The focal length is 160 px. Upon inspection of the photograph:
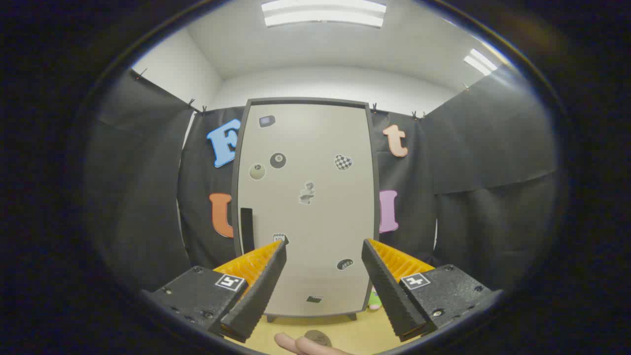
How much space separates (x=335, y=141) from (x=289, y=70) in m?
1.95

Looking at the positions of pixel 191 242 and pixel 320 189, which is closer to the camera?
pixel 320 189

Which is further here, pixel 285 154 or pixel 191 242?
pixel 191 242

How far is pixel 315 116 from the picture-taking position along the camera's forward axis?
44.1 cm

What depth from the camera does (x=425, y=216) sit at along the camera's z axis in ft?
3.31

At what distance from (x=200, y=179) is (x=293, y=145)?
0.80 meters

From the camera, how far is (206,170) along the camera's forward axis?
33.15 inches

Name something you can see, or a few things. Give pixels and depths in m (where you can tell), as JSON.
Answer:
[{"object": "floor", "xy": [340, 330]}, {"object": "tall light-grey shoe cabinet", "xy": [305, 206], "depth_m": 0.399}, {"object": "dark vertical handle", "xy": [246, 229]}]

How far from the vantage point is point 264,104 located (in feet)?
1.47

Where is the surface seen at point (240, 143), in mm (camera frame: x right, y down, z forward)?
(-229, -132, 409)

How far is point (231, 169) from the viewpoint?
0.87 m

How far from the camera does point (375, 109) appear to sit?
3.617ft

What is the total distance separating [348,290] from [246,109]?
72.5cm

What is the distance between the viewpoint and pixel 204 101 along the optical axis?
4.051ft

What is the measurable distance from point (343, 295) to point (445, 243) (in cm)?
98.7

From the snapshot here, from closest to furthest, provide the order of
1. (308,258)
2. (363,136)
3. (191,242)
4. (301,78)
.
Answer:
(308,258) < (363,136) < (191,242) < (301,78)

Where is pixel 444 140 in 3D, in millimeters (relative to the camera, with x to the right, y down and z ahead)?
(896, -358, 877)

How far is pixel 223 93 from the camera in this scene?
4.751 feet
